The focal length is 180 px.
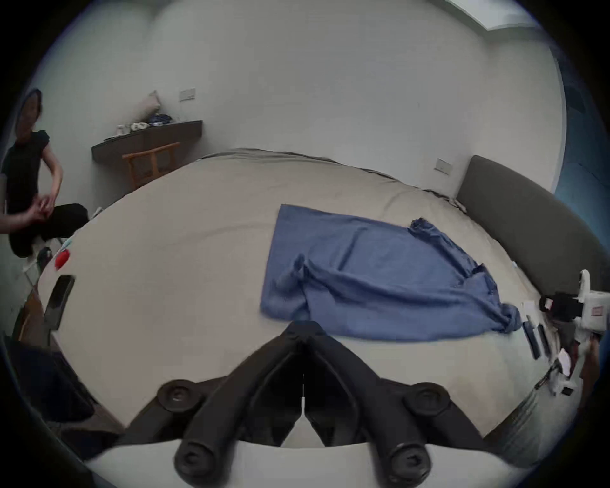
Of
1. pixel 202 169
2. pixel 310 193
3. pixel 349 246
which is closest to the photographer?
pixel 349 246

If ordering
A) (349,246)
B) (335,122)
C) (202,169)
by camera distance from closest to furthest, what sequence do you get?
(349,246) < (202,169) < (335,122)

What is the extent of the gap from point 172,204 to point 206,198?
11.3 centimetres

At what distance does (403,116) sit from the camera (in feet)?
3.18

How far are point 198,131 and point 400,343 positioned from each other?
1.70 m

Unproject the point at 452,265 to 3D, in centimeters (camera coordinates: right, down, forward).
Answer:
(43.7, 6.3, 41.9)

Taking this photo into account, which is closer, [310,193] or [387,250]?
[387,250]

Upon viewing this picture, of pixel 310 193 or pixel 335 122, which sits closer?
pixel 310 193

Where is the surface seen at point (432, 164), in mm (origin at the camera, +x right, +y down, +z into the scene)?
(1026, -652, 1132)

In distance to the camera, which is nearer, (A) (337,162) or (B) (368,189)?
(B) (368,189)

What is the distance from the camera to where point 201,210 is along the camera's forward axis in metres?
0.43

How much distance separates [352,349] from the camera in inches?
8.49

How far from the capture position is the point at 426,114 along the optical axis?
0.91 m

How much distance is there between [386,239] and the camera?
1.529ft

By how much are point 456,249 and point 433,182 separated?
1.07 meters

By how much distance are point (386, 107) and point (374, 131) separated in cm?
21.3

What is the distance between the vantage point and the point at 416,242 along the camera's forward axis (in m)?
0.49

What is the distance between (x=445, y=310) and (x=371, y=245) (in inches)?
9.22

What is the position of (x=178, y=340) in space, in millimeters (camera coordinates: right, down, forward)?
(-167, 127, 178)

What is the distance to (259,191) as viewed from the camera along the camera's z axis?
58.1 centimetres

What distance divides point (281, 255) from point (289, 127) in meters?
1.18

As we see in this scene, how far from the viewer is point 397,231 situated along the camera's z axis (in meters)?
0.52

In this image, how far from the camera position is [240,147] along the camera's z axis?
1.24 metres
